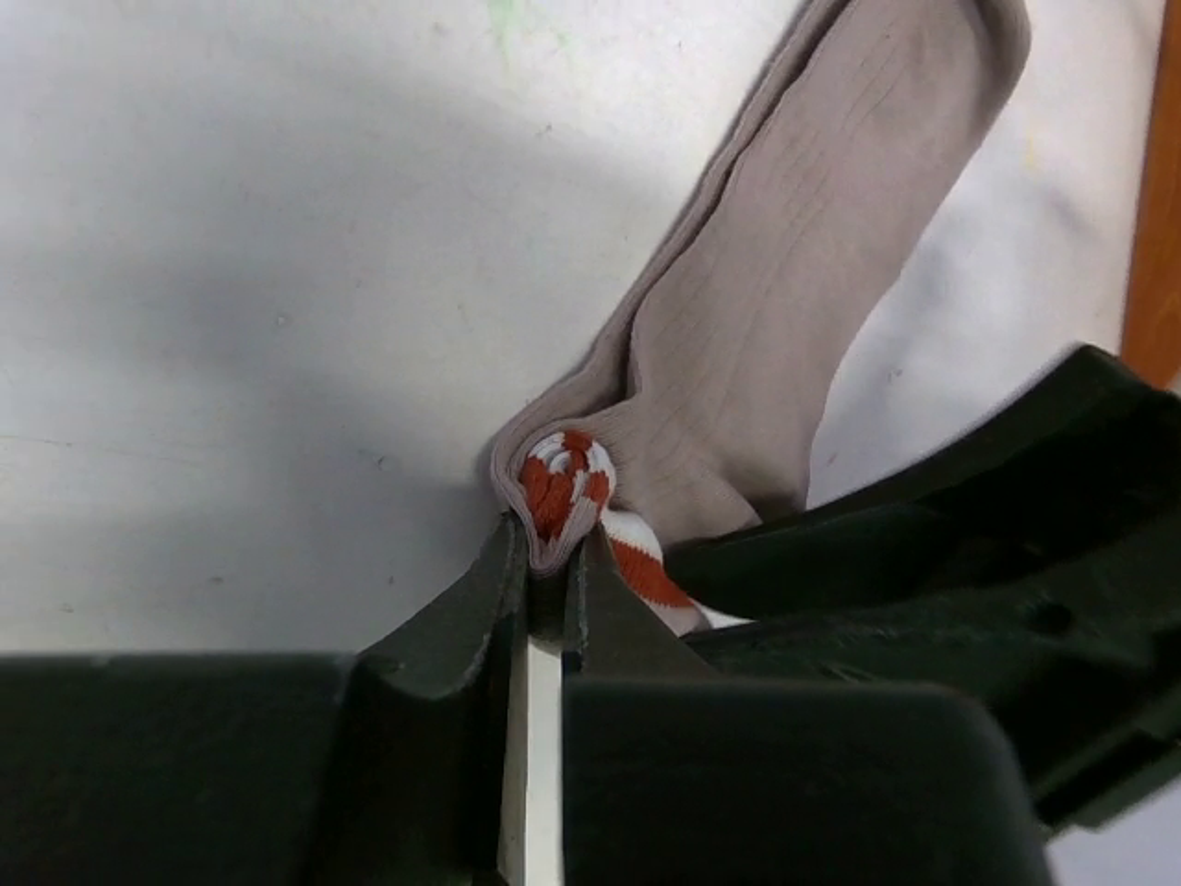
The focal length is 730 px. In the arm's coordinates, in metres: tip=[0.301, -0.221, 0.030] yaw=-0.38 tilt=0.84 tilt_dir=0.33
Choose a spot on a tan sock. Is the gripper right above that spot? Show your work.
Tan sock: at (703, 379)
Going straight down, the gripper lands at: (502, 498)
Error right in the image: about 0.058 m
Error up in the image: about 0.020 m
Image right, in the arm's axes = (cos(yaw), sin(yaw)) = (cos(-0.38), sin(-0.38)) = (0.929, -0.371)
Image up, in the arm's axes = (-sin(yaw), cos(yaw)) = (0.371, 0.929)
Move = error right * image right + error up * image up = 0.058 * (0.929, -0.371) + 0.020 * (0.371, 0.929) = (0.061, -0.003) m
Goal = tip + move = (0.301, -0.221) + (0.061, -0.003) = (0.362, -0.224) m
Distance to move = sqrt(0.061^2 + (-0.003)^2) = 0.061 m
Lined up (within 0.02 m)? 0.061 >= 0.02, so no
